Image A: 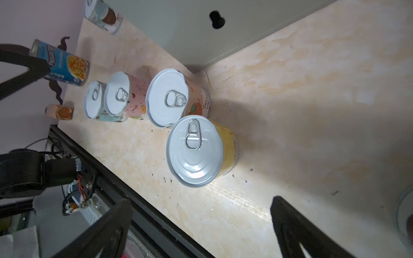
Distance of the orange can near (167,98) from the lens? Maybe 0.19 meters.
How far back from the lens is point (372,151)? Point (372,151) sits about 0.13 meters away.
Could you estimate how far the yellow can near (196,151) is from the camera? Looks like 0.16 meters.
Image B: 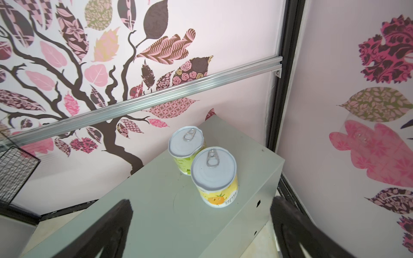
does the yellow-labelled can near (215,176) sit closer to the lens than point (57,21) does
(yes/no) Yes
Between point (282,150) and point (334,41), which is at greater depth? Point (282,150) lies farther out.
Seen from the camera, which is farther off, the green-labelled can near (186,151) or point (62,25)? Point (62,25) is the more distant one.
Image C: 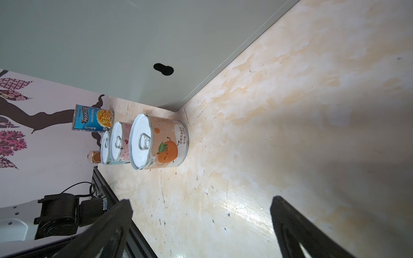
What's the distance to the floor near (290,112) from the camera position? 0.13 meters.
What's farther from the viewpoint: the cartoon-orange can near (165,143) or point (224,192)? The cartoon-orange can near (165,143), it's more distant.
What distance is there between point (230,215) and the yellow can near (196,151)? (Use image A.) roughly 0.10 meters
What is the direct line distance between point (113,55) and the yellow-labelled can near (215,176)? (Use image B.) ~0.37 meters
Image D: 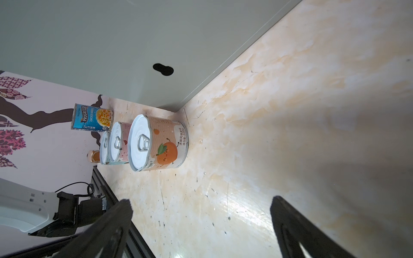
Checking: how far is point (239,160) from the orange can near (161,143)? The distance is about 0.10 meters.
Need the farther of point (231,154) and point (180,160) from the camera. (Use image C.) Probably point (180,160).
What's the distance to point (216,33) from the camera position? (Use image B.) Looks like 0.38 meters.
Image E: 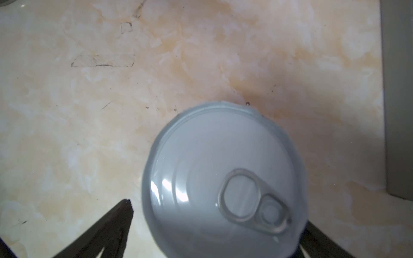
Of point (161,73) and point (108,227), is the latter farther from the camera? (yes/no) No
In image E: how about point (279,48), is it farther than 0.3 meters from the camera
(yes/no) No
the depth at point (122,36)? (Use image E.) Approximately 0.15 meters.
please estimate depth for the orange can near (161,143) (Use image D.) Maybe 0.19 meters.
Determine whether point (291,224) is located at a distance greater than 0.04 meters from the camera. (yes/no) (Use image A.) Yes
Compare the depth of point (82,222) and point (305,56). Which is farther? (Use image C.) point (82,222)
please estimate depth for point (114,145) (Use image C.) 0.30 meters, roughly.
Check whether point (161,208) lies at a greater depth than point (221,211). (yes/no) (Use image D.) Yes
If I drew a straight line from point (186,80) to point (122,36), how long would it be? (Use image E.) I get 0.08 meters.
